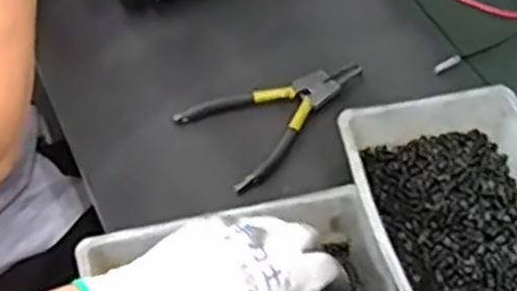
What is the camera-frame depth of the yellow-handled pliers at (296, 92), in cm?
64.7
